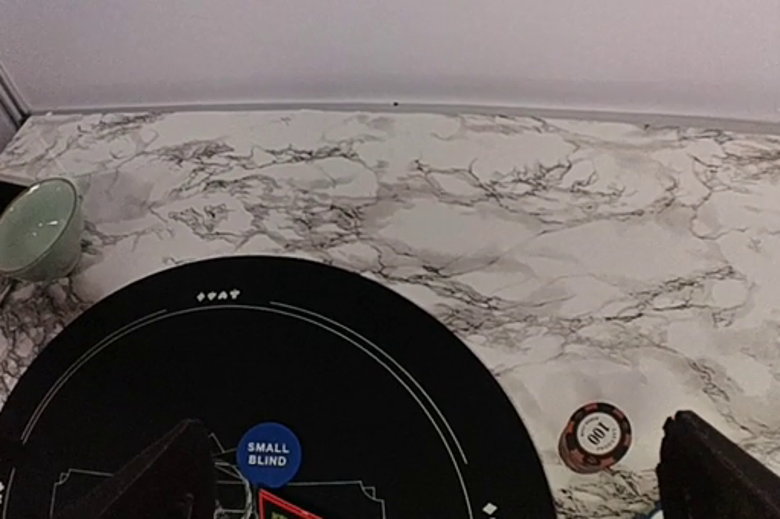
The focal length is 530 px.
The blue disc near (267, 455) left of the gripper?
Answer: Yes
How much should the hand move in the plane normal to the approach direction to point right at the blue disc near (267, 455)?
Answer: 11.5 centimetres to the left / 22.1 centimetres down
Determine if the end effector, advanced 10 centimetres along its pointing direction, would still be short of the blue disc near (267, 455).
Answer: Yes
